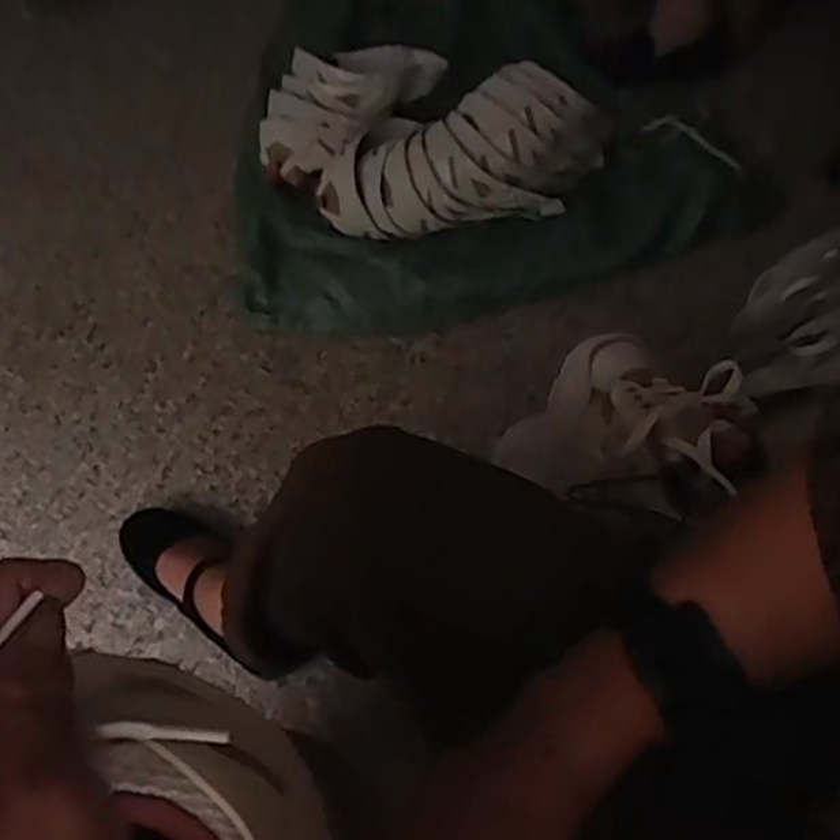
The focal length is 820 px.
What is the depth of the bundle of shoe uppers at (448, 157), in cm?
109.7
